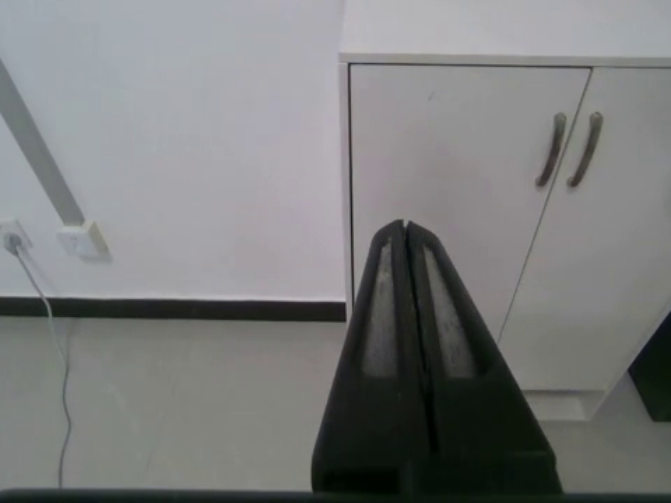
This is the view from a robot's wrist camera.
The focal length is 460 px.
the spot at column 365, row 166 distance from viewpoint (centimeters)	51.4
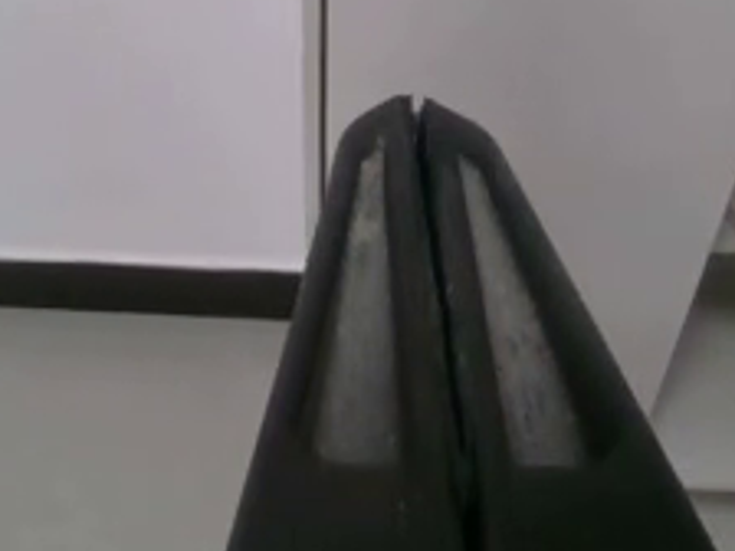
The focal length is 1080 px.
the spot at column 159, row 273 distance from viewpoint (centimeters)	108.7
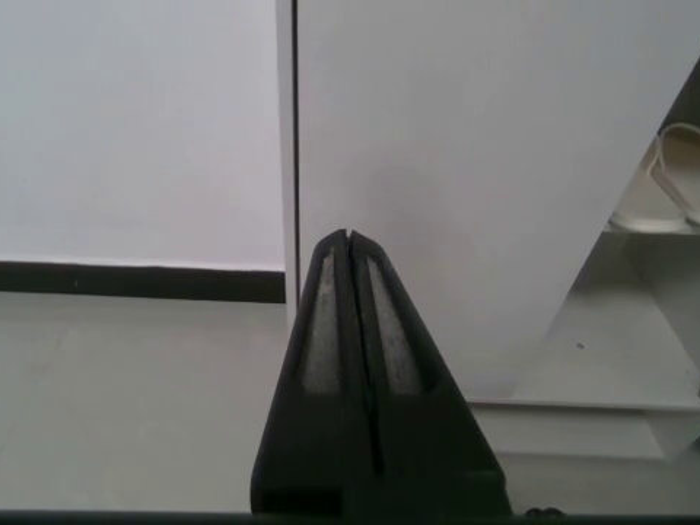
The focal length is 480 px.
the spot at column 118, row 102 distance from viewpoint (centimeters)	57.5
